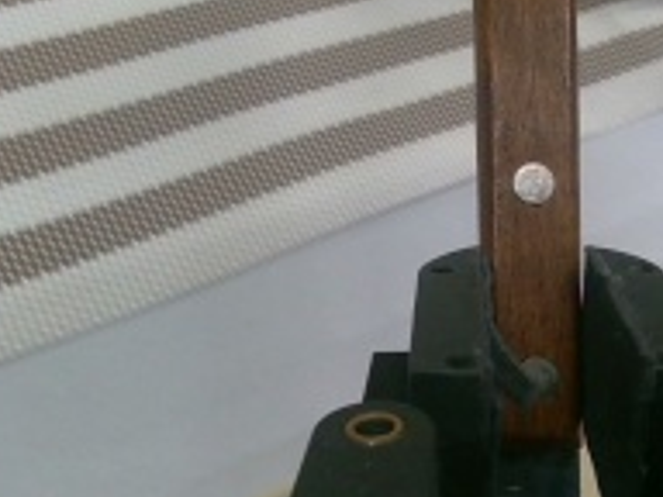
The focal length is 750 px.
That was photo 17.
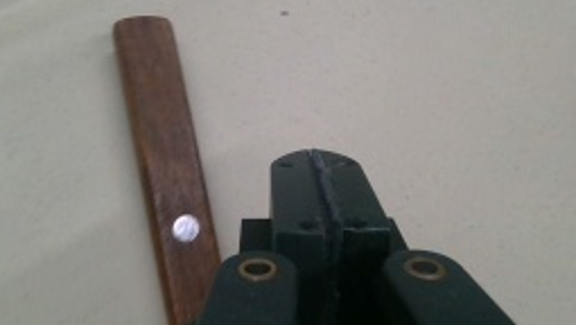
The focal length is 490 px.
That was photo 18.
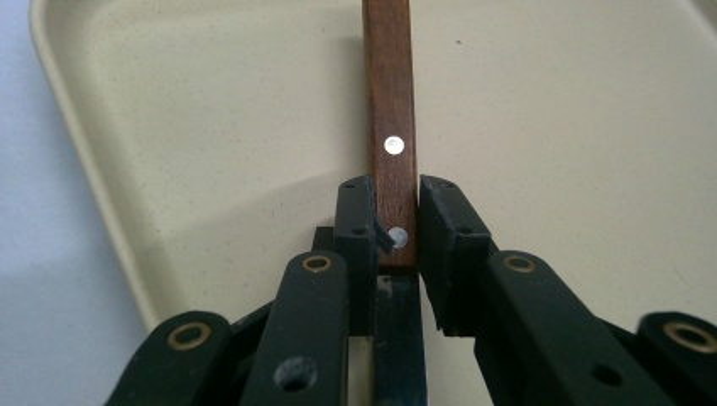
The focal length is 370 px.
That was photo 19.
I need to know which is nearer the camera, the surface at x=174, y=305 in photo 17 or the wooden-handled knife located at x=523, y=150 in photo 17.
the wooden-handled knife located at x=523, y=150 in photo 17
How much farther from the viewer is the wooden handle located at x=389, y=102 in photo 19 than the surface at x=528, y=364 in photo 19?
4.7 cm
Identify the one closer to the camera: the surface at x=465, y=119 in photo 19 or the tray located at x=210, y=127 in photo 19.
the tray located at x=210, y=127 in photo 19
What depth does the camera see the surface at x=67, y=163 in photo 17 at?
17.7 cm
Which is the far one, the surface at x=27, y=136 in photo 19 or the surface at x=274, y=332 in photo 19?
the surface at x=27, y=136 in photo 19
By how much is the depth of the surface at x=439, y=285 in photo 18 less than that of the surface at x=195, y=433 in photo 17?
8.6 cm
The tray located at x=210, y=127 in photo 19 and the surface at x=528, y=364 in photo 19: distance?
10.1 cm
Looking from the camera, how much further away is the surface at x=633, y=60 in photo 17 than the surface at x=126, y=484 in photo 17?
6.4 cm
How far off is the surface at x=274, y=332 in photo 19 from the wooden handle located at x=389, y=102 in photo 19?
7.0 cm
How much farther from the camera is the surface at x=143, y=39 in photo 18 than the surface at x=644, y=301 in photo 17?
5.2 cm
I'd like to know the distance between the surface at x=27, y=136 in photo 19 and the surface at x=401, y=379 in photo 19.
11.3 cm
